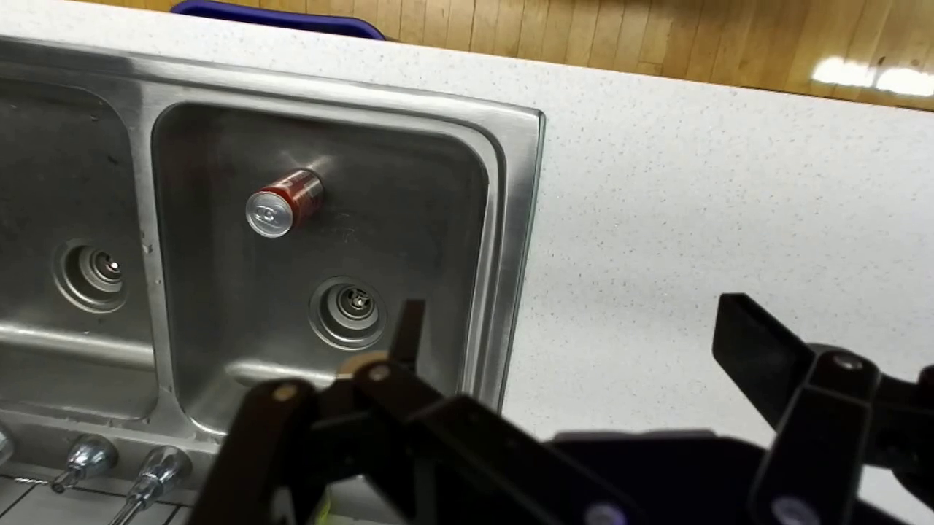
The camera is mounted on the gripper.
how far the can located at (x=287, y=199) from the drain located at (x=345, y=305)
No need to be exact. 23cm
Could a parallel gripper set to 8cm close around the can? Yes
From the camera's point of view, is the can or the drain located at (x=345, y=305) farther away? The drain
